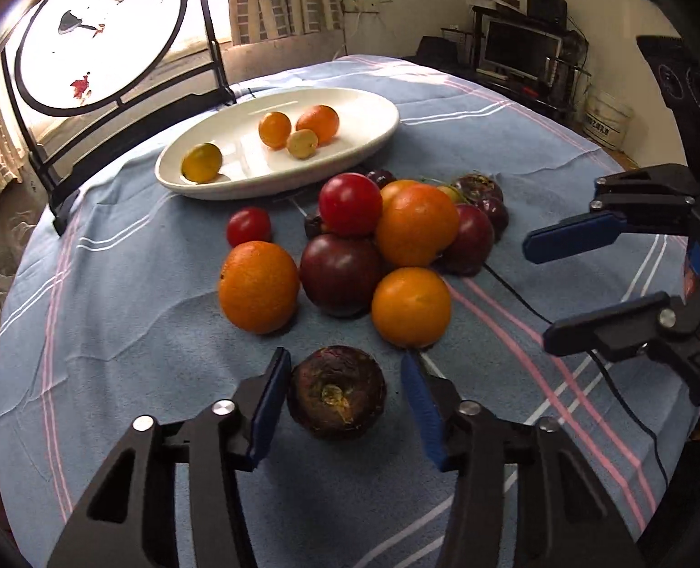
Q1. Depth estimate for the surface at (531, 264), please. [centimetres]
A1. Close to 15.8cm.

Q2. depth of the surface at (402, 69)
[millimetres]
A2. Somewhere near 472mm.

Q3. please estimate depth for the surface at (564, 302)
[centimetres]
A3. Approximately 13.8cm.

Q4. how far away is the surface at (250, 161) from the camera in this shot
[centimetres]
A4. About 24.3cm from the camera.

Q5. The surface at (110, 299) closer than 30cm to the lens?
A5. Yep.

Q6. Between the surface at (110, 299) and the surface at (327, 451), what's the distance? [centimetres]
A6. Close to 19.1cm.

